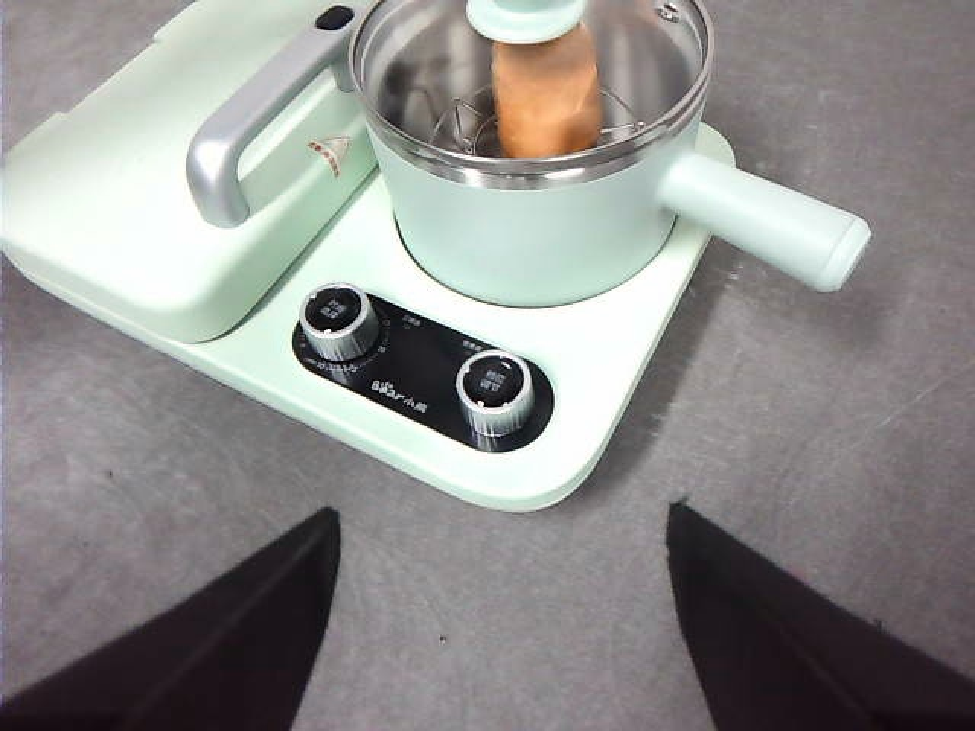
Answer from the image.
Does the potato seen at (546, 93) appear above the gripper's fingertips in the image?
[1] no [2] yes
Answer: [2]
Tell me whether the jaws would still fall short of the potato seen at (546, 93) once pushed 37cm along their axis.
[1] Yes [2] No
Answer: [2]
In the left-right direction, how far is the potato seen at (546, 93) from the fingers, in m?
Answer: Right 0.020m
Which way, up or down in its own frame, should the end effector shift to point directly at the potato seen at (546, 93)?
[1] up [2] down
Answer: [1]
